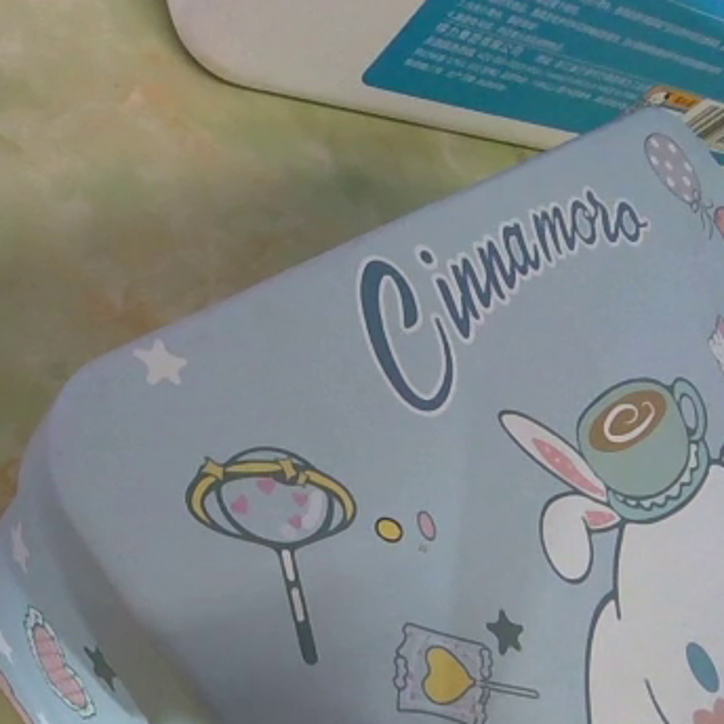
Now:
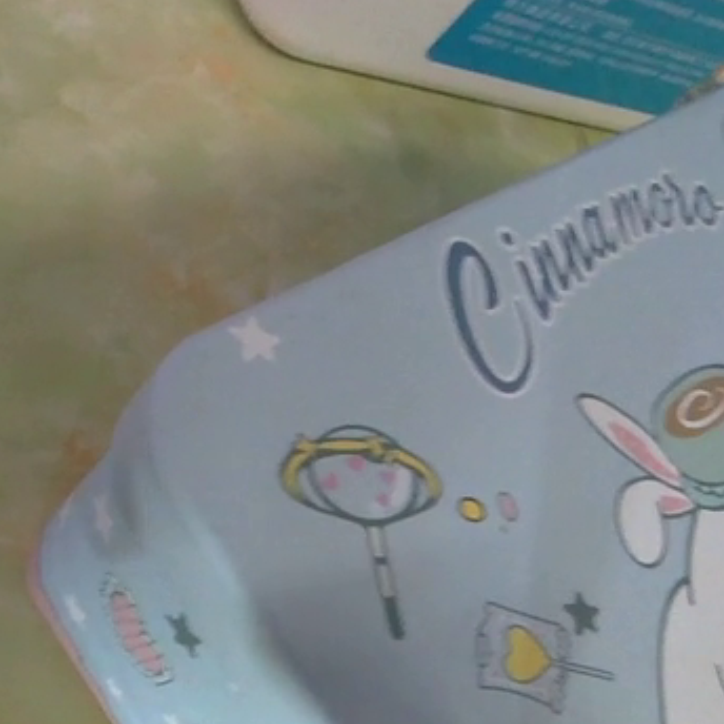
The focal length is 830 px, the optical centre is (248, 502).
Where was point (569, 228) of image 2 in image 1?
[490, 246]
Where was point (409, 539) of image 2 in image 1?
[323, 562]
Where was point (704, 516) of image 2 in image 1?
[630, 530]
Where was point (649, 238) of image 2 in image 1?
[572, 255]
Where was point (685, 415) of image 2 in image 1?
[610, 429]
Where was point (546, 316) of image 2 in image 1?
[466, 334]
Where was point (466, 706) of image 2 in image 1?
out of view
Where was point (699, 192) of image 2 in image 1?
[623, 209]
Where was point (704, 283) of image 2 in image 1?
[628, 298]
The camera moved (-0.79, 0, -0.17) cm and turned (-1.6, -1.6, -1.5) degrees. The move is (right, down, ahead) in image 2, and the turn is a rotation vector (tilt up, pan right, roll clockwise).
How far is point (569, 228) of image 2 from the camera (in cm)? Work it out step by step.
Match in image 1: (490, 246)
Lens distortion: small
Corrected for the turn = (490, 246) rotated by (1.6, 1.6, 1.5) degrees = (525, 225)
Parallax in x = 525 - 569 = -44 px
Pixels from centre = 525 - 248 = 277 px
Depth = (focal length × move right - pixels from centre × move ahead) / parallax = (830 × (-0.79) - 277 × (-0.17)) / (-44) = (-655.7 - (-47.09)) / (-44) = -608.61 / (-44) = 13.8 cm
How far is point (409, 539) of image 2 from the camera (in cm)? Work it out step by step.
Match in image 1: (323, 562)
Lens distortion: small
Corrected for the turn = (323, 562) rotated by (1.6, 1.6, 1.5) degrees = (345, 541)
Parallax in x = 345 - 409 = -64 px
Pixels from centre = 345 - 248 = 97 px
Depth = (focal length × move right - pixels from centre × move ahead) / parallax = (830 × (-0.79) - 97 × (-0.17)) / (-64) = (-655.7 - (-16.49)) / (-64) = -639.21 / (-64) = 10.0 cm
